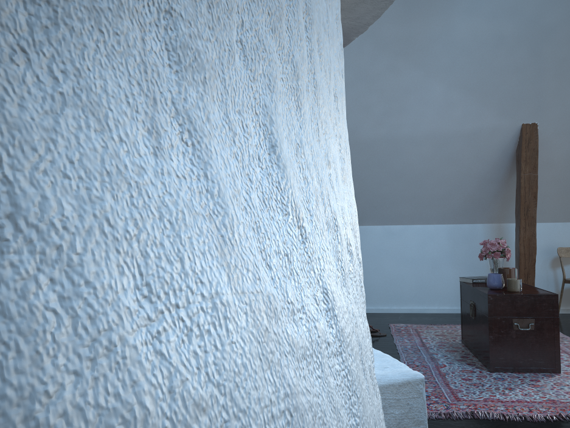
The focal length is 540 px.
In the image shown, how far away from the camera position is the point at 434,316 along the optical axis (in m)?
5.56

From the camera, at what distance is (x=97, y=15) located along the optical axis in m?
0.18

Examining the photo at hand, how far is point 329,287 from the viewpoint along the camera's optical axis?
12.9 inches

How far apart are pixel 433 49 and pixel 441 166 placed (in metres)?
1.23

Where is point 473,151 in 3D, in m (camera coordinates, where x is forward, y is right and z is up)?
(5.23, 1.83, 0.61)

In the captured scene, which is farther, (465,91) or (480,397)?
(465,91)

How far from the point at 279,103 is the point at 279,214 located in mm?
78

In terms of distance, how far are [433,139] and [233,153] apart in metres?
5.19

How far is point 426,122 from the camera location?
507cm

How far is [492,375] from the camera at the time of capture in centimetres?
331

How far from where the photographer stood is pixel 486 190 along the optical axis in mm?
5498

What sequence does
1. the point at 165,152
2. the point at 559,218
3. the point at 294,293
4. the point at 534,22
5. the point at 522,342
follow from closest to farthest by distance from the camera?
1. the point at 165,152
2. the point at 294,293
3. the point at 522,342
4. the point at 534,22
5. the point at 559,218

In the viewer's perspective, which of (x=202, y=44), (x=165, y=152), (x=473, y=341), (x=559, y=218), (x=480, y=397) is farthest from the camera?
(x=559, y=218)

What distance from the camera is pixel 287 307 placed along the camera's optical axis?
9.9 inches

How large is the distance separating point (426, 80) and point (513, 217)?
6.20ft

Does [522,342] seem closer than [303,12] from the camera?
No

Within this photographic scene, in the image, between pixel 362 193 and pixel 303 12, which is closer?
pixel 303 12

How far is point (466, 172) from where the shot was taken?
539 cm

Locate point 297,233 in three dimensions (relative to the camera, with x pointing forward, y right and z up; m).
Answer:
(0.30, 0.01, -0.01)

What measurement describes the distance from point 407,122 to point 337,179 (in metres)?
4.83

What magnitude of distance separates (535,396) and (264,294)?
3129mm

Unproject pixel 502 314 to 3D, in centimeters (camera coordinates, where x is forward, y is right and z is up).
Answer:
(339, 137, -63)

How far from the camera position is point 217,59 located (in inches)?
10.1
